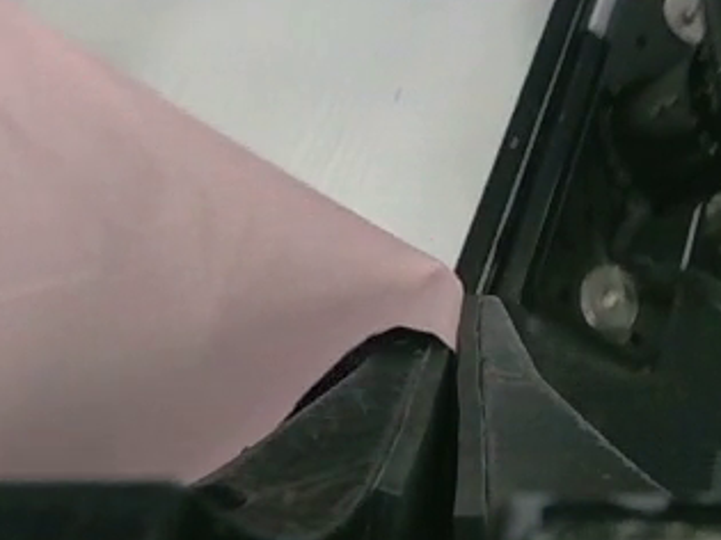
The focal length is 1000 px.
Question: Range to the spot at [239, 122]? Use a full sentence.
Answer: The picture puts the spot at [239, 122] at a depth of 36.8 cm.

Question: How long would a straight line from the spot at [365, 245] to the spot at [529, 163] be? Use a full sentence.
Answer: A straight line from the spot at [365, 245] to the spot at [529, 163] would be 9.4 cm long.

Question: Please tell me whether the spot at [365, 245] or the spot at [369, 522] is farther from the camera. Use a full sentence.
Answer: Between the spot at [365, 245] and the spot at [369, 522], the one lying at greater depth is the spot at [365, 245].

Question: Give me the depth of the spot at [529, 163]. Use a full sentence.
Answer: The spot at [529, 163] sits 42.0 cm from the camera.

Question: Give the 3D distance separating the spot at [342, 204] and the spot at [273, 163]. Use a full sentence.
Answer: The direct distance between the spot at [342, 204] and the spot at [273, 163] works out to 2.9 cm.

Question: Let me know the depth of the spot at [273, 163]. Use a full sentence.
Answer: The camera's distance to the spot at [273, 163] comes out to 37.0 cm.

